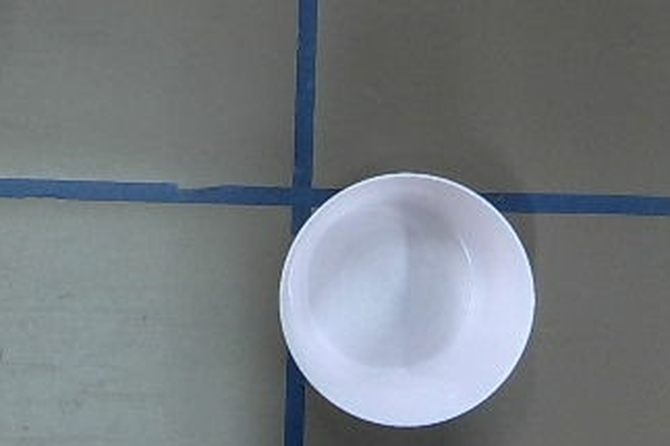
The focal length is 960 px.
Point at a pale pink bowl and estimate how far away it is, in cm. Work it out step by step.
Location: (407, 301)
Edges: (316, 391), (496, 210)
Size in the image = sqrt((496 - 316)^2 + (391 - 210)^2) = 255 px
Actual size: about 12.2 cm
Distance = focal length * actual size / size in the image = 960 * 12.2 / 255 = 45.9 cm
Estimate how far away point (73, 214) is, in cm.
49.4
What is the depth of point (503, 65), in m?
0.49
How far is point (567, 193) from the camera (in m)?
0.50
